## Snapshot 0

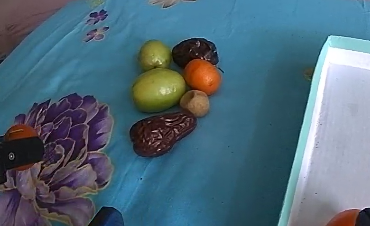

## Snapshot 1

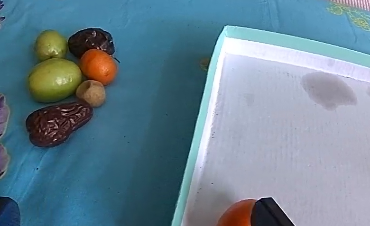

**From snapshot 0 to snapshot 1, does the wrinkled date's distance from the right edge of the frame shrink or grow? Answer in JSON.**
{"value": "grow"}

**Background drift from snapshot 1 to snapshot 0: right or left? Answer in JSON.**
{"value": "right"}

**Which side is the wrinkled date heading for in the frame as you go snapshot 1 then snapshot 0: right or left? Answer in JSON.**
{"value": "right"}

